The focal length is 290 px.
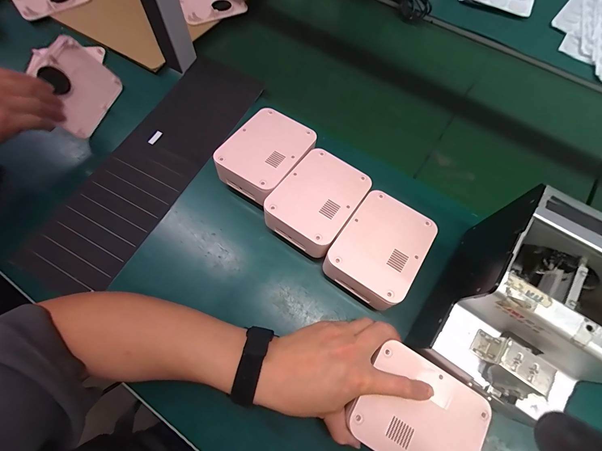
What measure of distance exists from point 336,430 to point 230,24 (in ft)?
2.214

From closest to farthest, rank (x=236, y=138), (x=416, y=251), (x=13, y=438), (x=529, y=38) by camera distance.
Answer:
(x=13, y=438), (x=416, y=251), (x=236, y=138), (x=529, y=38)

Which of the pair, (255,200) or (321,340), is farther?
(255,200)

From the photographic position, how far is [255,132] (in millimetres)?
405

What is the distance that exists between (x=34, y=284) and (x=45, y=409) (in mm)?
254

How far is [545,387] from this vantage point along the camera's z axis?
0.246 m

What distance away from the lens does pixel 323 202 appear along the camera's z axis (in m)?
0.364

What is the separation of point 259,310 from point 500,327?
264 mm

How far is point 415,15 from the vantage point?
0.612 metres

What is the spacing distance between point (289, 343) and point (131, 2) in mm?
811

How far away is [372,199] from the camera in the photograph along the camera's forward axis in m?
0.375

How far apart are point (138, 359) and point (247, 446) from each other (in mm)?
172

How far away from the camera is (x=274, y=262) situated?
0.397m

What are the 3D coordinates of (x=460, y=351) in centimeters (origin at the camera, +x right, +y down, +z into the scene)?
(15.5, 12.3, 28.0)

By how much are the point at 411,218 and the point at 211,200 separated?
277mm

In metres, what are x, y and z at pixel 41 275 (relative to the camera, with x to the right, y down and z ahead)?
(-0.365, 0.070, 0.405)

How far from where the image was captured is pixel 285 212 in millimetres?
354

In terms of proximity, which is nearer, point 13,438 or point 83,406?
point 13,438

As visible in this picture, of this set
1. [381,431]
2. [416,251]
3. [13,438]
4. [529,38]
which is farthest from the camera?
[529,38]

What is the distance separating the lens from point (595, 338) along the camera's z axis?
22.0 centimetres

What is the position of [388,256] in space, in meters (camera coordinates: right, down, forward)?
(0.103, 0.037, 0.337)

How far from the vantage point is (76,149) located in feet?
1.501

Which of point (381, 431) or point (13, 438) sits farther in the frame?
point (381, 431)
